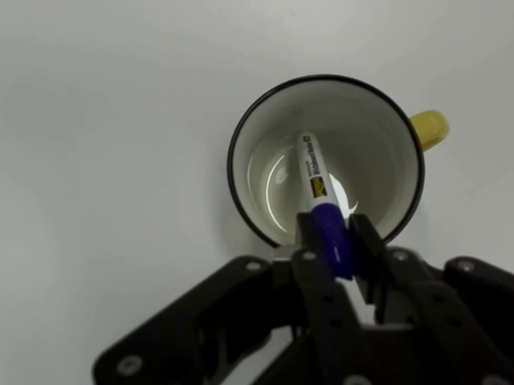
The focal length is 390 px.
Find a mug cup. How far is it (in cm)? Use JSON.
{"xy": [375, 142], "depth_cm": 21.4}
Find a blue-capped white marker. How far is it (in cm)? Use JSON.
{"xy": [317, 187], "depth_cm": 19.0}
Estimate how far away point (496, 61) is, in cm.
28.4
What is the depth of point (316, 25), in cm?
29.9
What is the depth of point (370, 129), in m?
0.21
